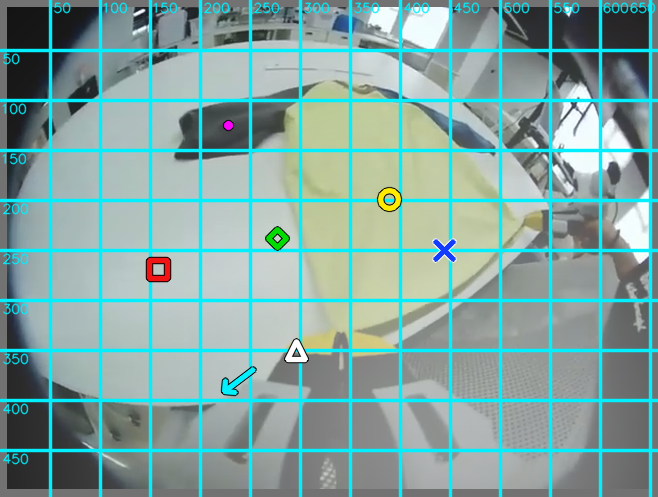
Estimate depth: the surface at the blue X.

Close to 20.8 cm.

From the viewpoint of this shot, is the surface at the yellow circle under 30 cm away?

yes

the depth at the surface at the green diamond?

That's 17.1 cm.

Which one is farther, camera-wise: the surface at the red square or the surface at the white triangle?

That would be the surface at the red square.

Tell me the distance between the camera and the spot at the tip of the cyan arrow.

I'd estimate 10.6 cm.

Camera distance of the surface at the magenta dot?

Estimated at 19.9 cm.

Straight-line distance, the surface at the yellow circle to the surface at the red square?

The distance is about 23.6 cm.

